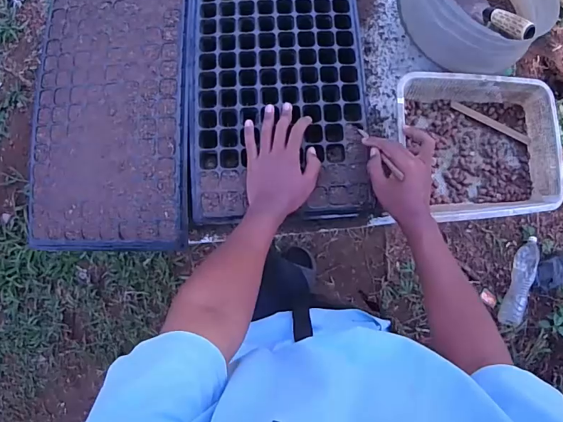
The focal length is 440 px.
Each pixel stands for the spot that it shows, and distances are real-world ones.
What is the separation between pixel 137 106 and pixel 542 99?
2.220ft

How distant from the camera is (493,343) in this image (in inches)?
15.92

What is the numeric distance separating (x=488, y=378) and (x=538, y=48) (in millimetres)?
1533

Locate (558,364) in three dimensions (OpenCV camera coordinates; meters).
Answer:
(0.987, 0.584, 1.282)

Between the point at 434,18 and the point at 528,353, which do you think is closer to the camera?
the point at 434,18

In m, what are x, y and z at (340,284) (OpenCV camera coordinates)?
(0.193, 0.244, 1.426)

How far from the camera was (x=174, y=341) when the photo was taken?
1.107 ft

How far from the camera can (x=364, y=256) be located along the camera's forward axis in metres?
1.41

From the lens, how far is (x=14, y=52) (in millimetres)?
1437

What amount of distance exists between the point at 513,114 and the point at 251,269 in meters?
0.54

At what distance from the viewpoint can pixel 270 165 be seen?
61.8 cm

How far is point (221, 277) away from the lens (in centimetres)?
43.7

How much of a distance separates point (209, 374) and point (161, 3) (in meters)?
0.60

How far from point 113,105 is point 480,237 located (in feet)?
4.05

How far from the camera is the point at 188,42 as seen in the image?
2.154ft

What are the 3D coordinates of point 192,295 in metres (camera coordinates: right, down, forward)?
(-0.084, 0.081, 0.403)

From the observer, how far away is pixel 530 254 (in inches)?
52.55

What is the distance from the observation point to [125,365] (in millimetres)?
343

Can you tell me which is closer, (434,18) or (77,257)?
(434,18)

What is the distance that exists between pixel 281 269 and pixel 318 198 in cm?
60.7

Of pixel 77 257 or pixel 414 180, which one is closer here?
pixel 414 180
